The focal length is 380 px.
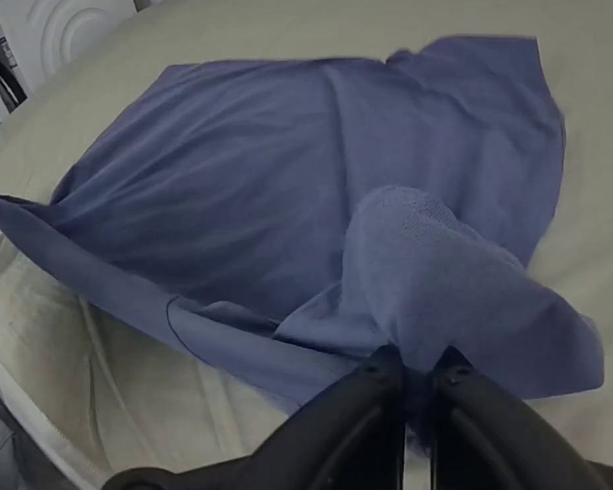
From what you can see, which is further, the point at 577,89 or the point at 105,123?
the point at 105,123

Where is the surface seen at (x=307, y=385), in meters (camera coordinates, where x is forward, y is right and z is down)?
(0.171, -0.002, 0.065)

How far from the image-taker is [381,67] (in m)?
0.432

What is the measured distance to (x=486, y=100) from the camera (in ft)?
1.143

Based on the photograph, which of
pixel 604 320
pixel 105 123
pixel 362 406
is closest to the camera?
pixel 362 406

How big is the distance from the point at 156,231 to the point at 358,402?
1.037 feet

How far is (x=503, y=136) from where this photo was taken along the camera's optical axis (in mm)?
310

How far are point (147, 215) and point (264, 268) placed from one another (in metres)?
0.159

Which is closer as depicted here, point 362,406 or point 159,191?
point 362,406

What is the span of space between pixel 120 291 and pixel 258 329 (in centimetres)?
10.0

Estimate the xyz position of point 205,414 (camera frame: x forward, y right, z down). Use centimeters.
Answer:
(24.6, -7.5, 11.5)

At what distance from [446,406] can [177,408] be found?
0.227 metres

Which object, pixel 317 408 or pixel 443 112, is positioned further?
pixel 443 112

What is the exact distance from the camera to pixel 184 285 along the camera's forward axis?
1.001ft

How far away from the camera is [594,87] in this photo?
0.332 m

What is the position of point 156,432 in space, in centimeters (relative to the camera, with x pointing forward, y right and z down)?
(24.5, -11.5, 13.3)

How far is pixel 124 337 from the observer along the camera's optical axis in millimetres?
299

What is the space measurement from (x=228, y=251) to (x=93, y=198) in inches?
9.30

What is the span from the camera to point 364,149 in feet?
1.140

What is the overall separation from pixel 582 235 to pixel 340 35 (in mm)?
508

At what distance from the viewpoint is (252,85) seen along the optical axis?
19.69 inches

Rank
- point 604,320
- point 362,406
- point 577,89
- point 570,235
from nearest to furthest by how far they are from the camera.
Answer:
point 362,406
point 604,320
point 570,235
point 577,89

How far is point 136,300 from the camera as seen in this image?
0.230 metres
